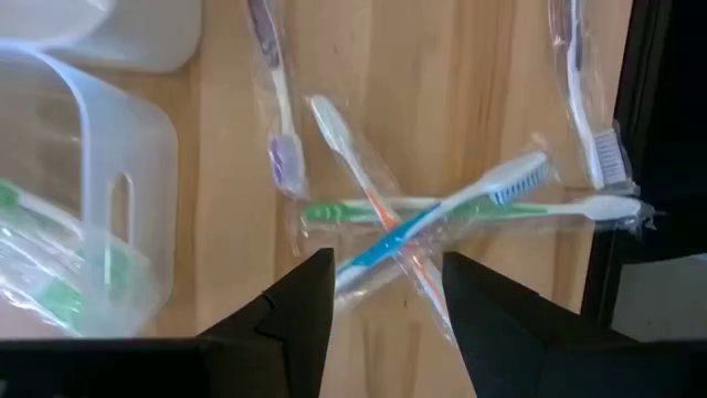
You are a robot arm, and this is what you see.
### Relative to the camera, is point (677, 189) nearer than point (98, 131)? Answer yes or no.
no

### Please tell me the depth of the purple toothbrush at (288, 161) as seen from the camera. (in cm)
19.6 centimeters

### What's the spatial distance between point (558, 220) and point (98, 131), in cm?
22.6 centimeters

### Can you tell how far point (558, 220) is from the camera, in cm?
20.6 centimeters

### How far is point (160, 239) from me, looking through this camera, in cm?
18.8 centimeters

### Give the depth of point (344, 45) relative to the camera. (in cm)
18.9 centimeters

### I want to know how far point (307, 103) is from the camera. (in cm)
19.2 centimeters

